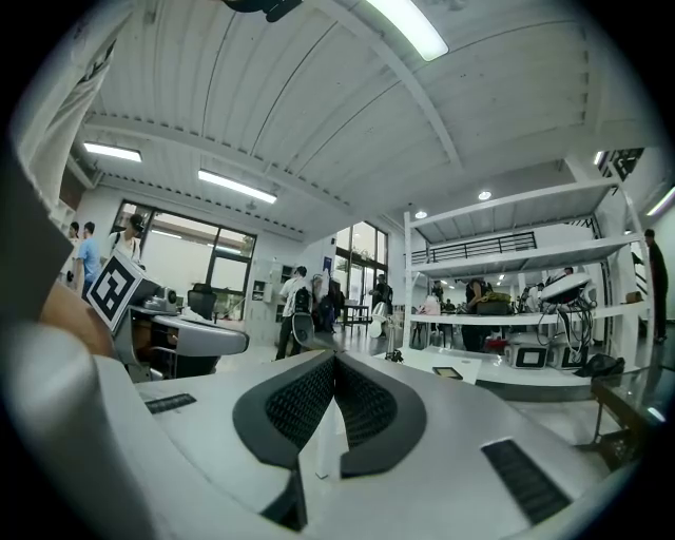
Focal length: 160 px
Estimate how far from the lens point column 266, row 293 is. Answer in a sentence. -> The range from the camera to point column 266, row 293 is 3.14 m.
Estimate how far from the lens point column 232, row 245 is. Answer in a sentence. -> The range from the camera to point column 232, row 245 is 3.39 m.
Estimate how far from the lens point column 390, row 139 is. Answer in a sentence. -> The range from the camera to point column 390, row 139 is 1.46 m.
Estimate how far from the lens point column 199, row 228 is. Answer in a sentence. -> The range from the camera to point column 199, row 228 is 2.91 m.
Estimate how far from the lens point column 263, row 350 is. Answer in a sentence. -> The range from the camera to point column 263, row 350 is 2.71 m.
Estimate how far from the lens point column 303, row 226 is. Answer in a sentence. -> The range from the camera to point column 303, row 226 is 3.84 m.
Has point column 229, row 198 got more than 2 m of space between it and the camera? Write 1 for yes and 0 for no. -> 1
